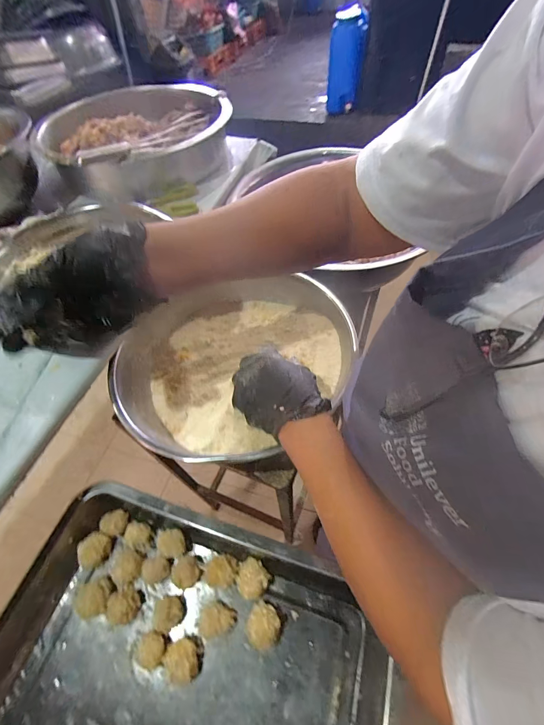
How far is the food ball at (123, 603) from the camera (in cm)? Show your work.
Opposite edges: (124, 586), (124, 625)
Real size ~ 4.3 cm
Apparent size = 625 - 586 = 39 px
Focal length ~ 310 px
Depth = focal length * real size / apparent size = 310 * 4.3 / 39 = 34.2 cm
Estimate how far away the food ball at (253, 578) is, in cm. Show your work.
Opposite edges: (251, 557), (251, 601)
Real size ~ 5.0 cm
Apparent size = 601 - 557 = 44 px
Depth = focal length * real size / apparent size = 310 * 5.0 / 44 = 35.2 cm
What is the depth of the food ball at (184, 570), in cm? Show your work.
Opposite edges: (185, 554), (185, 589)
Real size ~ 4.0 cm
Apparent size = 589 - 554 = 35 px
Depth = focal length * real size / apparent size = 310 * 4.0 / 35 = 35.4 cm
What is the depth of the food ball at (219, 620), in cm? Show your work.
Opposite edges: (213, 600), (213, 638)
Real size ~ 4.1 cm
Apparent size = 638 - 600 = 38 px
Depth = focal length * real size / apparent size = 310 * 4.1 / 38 = 33.4 cm
